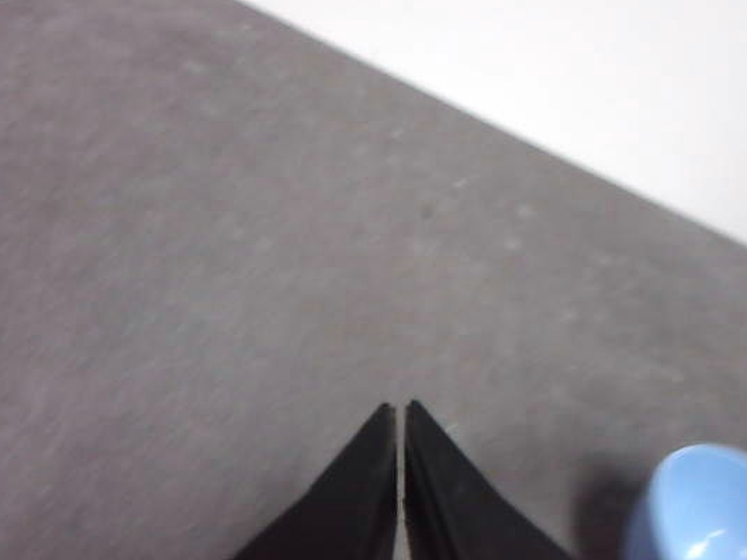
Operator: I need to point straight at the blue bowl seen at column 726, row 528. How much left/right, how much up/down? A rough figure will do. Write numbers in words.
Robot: fifteen centimetres to the right / fifteen centimetres down
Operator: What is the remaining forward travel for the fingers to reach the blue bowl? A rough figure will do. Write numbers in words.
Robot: fourteen centimetres
